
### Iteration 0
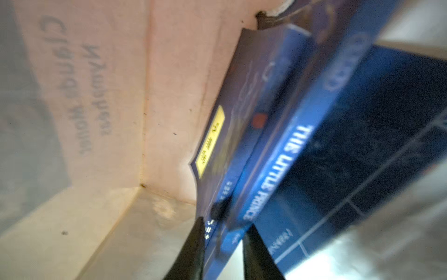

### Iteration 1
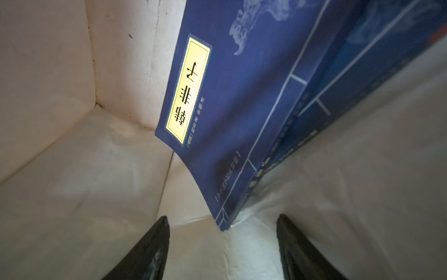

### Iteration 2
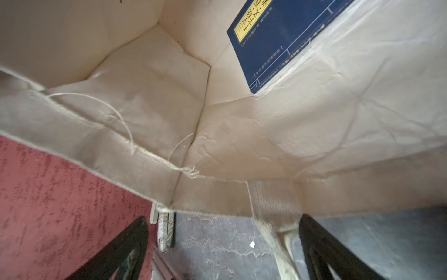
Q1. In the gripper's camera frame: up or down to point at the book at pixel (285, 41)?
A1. Up.

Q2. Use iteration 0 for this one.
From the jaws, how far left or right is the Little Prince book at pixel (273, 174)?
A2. Right by 2.1 centimeters.

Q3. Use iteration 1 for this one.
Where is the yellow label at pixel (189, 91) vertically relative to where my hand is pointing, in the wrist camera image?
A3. Up by 6.3 centimeters.

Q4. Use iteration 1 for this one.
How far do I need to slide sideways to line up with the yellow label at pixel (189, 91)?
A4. Left by 2.7 centimeters.

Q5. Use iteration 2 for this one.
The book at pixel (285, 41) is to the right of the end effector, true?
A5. Yes.

